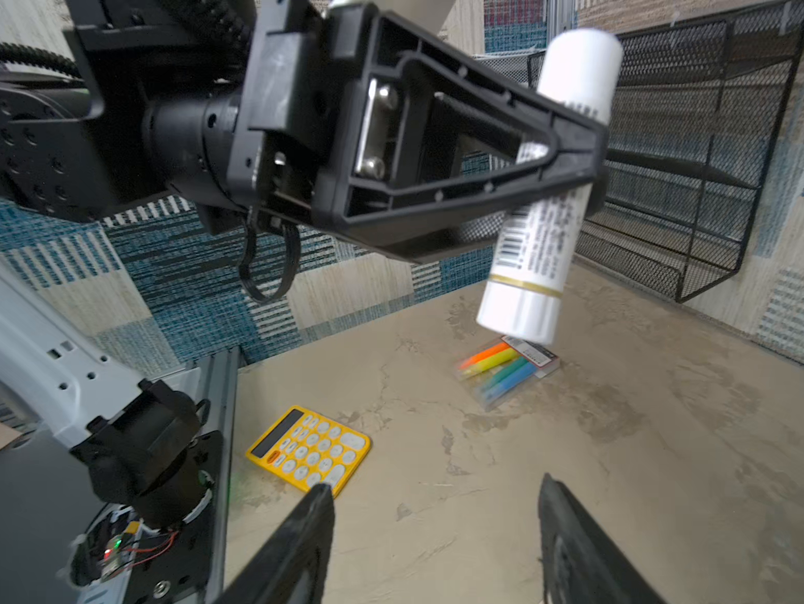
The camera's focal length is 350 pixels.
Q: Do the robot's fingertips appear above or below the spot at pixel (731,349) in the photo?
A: Below
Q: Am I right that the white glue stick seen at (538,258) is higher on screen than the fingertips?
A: Yes
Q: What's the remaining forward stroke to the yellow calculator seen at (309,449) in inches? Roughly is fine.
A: 10 inches
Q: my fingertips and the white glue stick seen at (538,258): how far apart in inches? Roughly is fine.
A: 3 inches
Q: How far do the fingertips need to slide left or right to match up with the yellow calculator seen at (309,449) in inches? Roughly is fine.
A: Left by 6 inches
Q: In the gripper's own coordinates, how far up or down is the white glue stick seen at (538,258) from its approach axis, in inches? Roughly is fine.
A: Up by 2 inches
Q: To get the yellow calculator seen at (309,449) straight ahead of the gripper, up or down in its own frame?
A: Down
